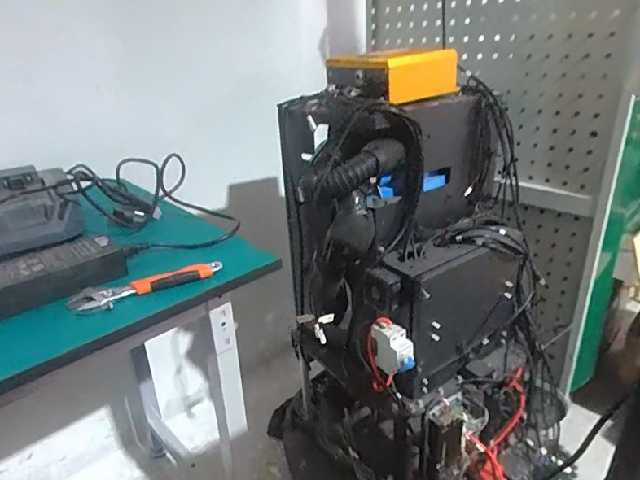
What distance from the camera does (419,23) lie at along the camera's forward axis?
1.160 metres

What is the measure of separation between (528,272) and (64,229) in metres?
0.822

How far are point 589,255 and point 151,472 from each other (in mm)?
1197

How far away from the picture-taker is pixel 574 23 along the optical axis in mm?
924

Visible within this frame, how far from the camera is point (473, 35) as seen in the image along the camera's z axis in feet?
3.536

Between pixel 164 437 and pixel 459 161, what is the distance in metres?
1.017

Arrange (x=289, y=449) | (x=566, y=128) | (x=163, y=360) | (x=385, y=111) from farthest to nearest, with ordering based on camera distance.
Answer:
(x=163, y=360)
(x=289, y=449)
(x=566, y=128)
(x=385, y=111)

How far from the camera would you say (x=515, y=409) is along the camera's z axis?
3.045 feet

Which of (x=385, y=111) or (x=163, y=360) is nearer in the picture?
(x=385, y=111)

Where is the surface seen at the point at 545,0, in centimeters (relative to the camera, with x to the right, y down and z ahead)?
(46.6, -49.5, 94.7)

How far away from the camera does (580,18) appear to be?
2.999ft

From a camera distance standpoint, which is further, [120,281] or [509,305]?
[509,305]

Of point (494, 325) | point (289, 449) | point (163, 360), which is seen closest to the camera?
point (494, 325)

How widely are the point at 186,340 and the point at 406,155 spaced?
0.853 m

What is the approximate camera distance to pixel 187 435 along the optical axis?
136.9 centimetres

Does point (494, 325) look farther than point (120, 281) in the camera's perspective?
Yes

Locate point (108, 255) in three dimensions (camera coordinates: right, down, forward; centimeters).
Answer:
(-28.5, 2.0, 61.9)

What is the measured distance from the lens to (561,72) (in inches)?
38.10

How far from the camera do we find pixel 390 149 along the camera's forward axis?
749 millimetres

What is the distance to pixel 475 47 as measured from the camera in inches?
42.76

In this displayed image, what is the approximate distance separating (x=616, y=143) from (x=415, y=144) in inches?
19.04

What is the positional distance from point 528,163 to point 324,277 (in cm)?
59.7

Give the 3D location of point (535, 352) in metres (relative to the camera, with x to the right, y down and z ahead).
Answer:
(0.439, 0.230, 0.935)
